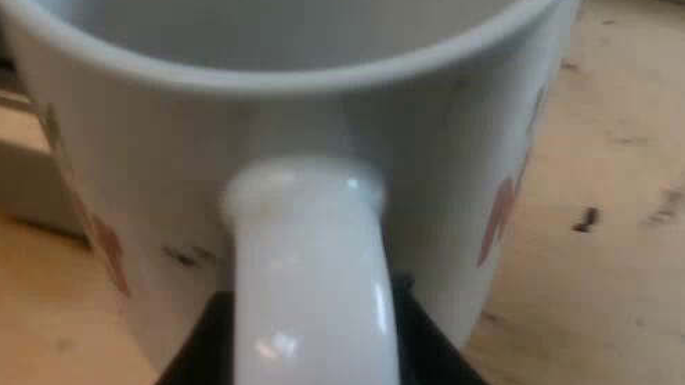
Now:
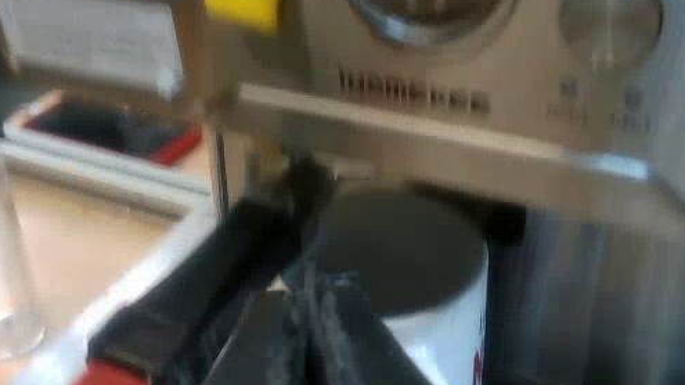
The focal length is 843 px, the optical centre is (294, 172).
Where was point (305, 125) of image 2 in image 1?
out of view
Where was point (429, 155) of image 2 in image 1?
out of view
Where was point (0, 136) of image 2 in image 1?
out of view
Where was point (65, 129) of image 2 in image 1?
out of view
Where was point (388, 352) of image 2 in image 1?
on the gripper
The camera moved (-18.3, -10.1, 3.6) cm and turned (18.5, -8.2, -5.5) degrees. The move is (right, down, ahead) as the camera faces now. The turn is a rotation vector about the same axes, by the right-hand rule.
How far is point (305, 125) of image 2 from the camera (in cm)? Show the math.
In image 1: out of view, so can't triangulate
Depth by eye ≈ 22.3 cm
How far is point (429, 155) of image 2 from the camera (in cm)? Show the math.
In image 1: out of view, so can't triangulate
Depth by eye ≈ 20.8 cm
